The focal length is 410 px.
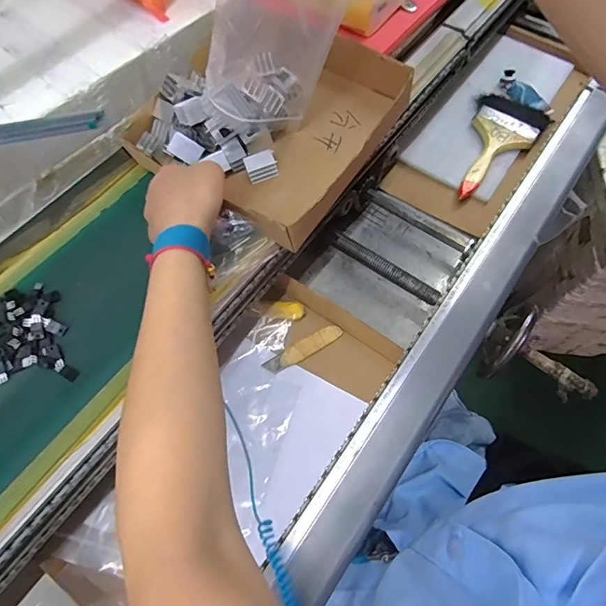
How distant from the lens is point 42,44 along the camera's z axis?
1.579 feet

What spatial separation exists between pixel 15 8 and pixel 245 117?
13.33 inches

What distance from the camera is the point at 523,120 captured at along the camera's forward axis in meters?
0.608

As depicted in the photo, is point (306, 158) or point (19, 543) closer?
point (19, 543)

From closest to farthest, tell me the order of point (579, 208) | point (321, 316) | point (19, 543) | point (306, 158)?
point (19, 543), point (306, 158), point (321, 316), point (579, 208)

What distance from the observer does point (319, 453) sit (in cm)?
44.3

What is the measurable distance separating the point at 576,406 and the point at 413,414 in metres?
1.068

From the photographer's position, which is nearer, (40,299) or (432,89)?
(40,299)

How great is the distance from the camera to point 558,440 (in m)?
1.133

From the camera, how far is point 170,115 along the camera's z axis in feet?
1.492

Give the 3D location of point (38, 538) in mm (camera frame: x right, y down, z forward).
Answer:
(-219, 196, 356)

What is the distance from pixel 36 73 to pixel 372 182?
0.398m

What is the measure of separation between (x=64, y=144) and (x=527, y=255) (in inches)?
20.17

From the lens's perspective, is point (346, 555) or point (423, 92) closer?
point (346, 555)

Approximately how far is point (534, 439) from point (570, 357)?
0.261m

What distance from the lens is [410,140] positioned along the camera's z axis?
1.980 feet

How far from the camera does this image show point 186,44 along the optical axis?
20.51 inches

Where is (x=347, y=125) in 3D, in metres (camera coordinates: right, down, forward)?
(0.051, -0.197, 0.458)

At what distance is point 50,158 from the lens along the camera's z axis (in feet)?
1.560

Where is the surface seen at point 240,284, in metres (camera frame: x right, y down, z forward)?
(-0.060, -0.018, 0.411)

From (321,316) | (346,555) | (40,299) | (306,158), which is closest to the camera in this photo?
(346,555)

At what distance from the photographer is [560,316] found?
0.965 metres

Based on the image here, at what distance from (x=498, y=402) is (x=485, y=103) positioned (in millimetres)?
895
